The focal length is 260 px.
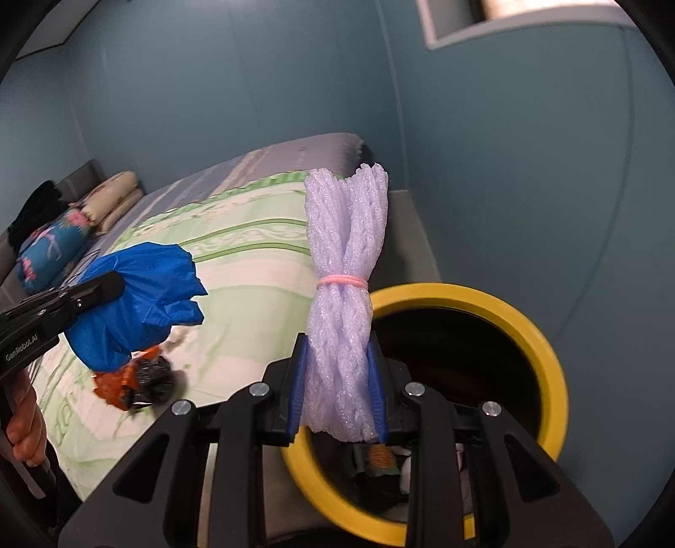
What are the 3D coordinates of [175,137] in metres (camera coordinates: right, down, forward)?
(-1.185, -0.998, 1.428)

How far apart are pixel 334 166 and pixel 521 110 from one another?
73.3 cm

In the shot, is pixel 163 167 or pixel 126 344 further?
pixel 163 167

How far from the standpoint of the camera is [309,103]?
4.319 feet

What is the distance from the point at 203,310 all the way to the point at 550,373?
1.522ft

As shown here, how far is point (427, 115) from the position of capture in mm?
776

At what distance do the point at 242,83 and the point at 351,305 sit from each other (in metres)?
1.733

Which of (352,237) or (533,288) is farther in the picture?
(533,288)

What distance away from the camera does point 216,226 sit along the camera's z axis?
1.933 feet

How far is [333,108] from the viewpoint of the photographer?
4.370ft

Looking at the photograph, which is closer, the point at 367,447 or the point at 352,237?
the point at 352,237

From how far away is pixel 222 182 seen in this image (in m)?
1.115

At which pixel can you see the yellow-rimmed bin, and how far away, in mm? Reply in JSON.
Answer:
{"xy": [525, 323], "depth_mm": 221}

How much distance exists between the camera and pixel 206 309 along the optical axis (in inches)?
14.44

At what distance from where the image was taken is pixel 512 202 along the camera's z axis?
360mm

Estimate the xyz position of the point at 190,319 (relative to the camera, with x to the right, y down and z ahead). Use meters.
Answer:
(-0.104, 0.032, 0.159)

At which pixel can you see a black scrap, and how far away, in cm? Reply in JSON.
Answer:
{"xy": [154, 380], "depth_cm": 23.0}

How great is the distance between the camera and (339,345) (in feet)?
0.354

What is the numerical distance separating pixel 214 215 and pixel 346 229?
2.080 ft
